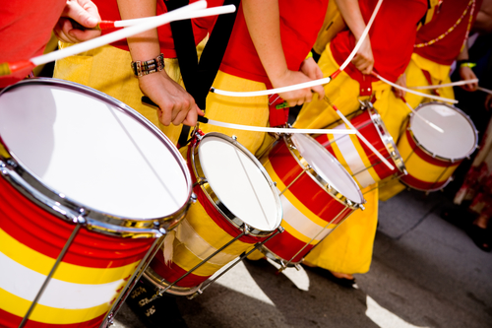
- Please work out how wide the beaded bracelet is. Give it in millimeters. Just the number.
= 23
